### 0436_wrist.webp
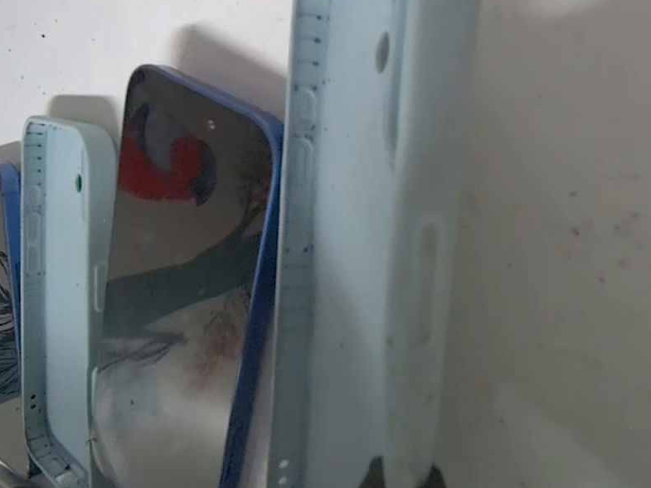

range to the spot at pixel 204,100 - 16 cm
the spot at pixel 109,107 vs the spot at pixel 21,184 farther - the spot at pixel 21,184
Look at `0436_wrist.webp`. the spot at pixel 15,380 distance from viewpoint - 32 cm
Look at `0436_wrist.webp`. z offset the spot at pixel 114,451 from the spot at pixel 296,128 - 10 cm
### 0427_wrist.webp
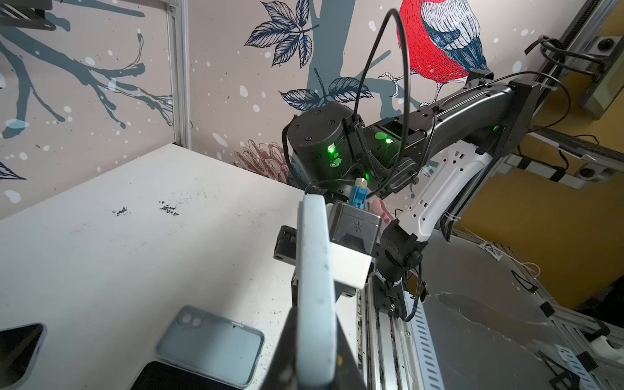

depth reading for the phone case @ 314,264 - 7 cm
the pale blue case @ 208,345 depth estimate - 34 cm
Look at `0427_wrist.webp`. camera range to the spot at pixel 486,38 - 54 cm
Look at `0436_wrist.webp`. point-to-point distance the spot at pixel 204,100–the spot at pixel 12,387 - 23 cm
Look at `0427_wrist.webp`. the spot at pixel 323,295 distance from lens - 7 cm
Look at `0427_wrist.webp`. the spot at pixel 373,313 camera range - 47 cm
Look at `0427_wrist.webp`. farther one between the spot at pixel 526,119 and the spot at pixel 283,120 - the spot at pixel 283,120
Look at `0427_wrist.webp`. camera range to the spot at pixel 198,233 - 51 cm
